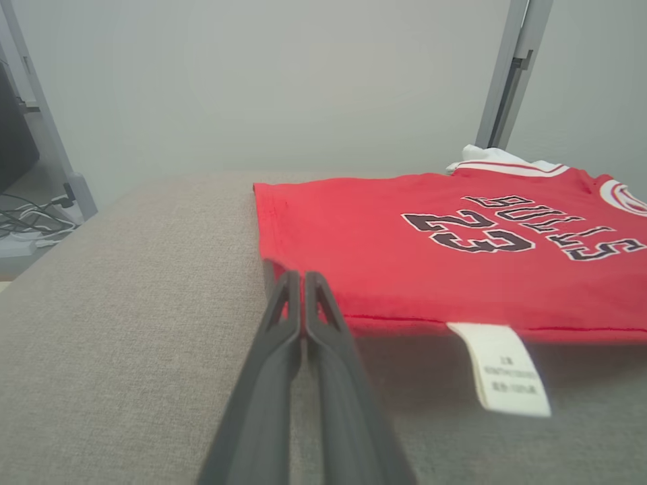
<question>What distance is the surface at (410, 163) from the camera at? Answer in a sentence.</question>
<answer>It's about 74.6 centimeters away.</answer>
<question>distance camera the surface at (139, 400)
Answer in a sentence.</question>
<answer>It's 17.5 centimeters away.</answer>
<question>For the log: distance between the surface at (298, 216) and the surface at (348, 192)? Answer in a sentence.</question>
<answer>It's about 7.7 centimeters.</answer>
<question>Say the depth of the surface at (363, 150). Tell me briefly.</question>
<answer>Around 73.5 centimeters.</answer>
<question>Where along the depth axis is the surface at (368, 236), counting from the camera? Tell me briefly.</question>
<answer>About 27.4 centimeters from the camera.</answer>
